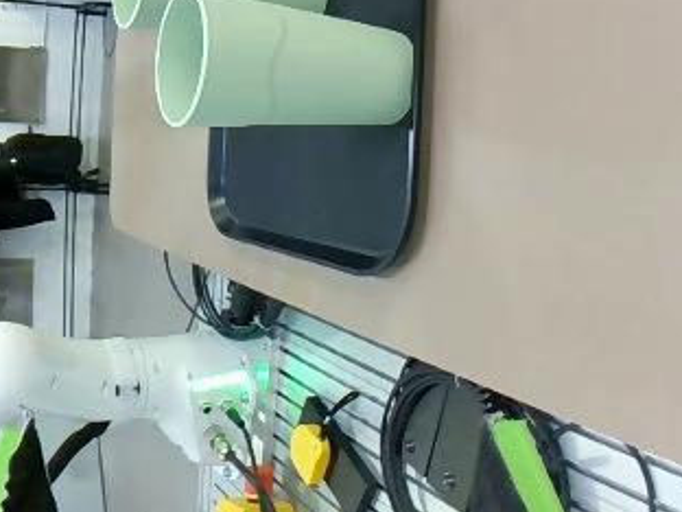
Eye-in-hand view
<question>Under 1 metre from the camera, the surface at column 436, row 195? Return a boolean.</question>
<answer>True</answer>
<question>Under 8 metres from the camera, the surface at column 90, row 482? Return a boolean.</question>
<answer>True</answer>
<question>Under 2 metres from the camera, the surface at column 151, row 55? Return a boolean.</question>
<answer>True</answer>
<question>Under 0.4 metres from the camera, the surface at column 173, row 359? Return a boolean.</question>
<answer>False</answer>
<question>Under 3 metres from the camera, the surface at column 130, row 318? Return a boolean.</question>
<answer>False</answer>
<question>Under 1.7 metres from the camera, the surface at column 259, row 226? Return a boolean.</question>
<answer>True</answer>
